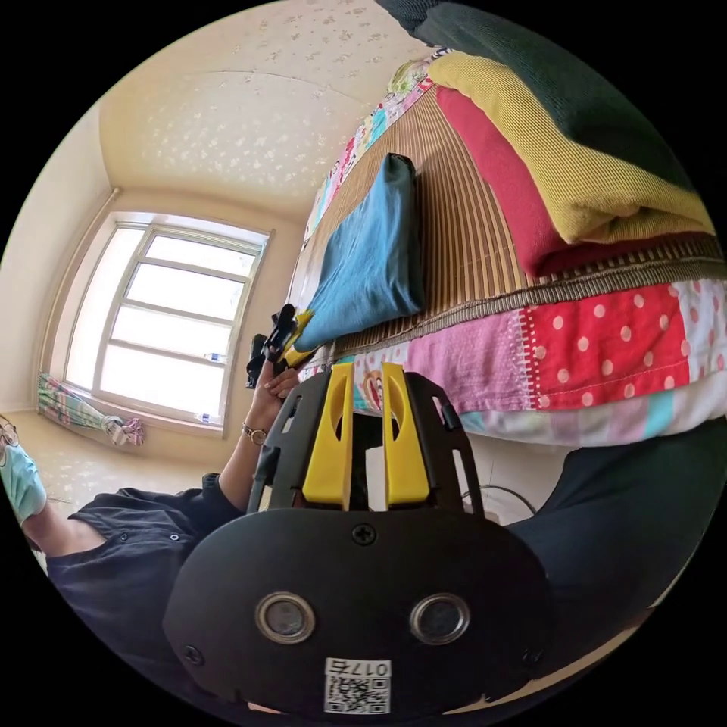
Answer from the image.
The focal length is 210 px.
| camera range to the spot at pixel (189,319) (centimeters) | 147 |
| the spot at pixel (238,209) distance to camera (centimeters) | 150 |
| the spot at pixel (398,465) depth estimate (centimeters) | 7 |
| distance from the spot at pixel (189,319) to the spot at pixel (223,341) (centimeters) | 38 |
